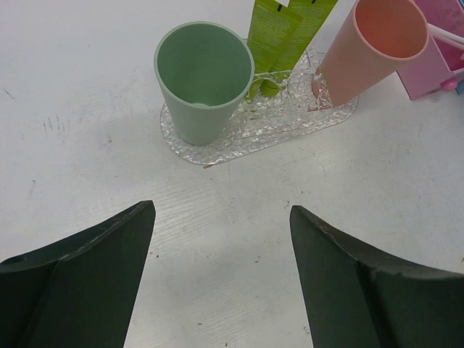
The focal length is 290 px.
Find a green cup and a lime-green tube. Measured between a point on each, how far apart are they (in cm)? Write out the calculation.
Green cup: at (204, 61), depth: about 29.8 cm
Lime-green tube: at (274, 23), depth: about 26.1 cm
Offset in the image plane: about 7.1 cm
Depth offset = 29.8 - 26.1 = 3.7 cm
Distance = sqrt(offset in the image plane^2 + depth offset^2) = sqrt(7.1^2 + 3.7^2) = 8.0 cm
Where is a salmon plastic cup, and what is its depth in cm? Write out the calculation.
Location: (382, 35)
Edges: (346, 18), (384, 78)
Apparent span = sqrt((384 - 346)^2 + (78 - 18)^2) = 71 px
Actual span: about 7.8 cm
Distance from the camera = focal length * actual span / apparent span = 290 * 7.8 / 71 = 31.9 cm
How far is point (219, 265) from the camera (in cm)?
33.9
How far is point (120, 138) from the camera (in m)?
0.35
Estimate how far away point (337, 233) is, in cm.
10.3
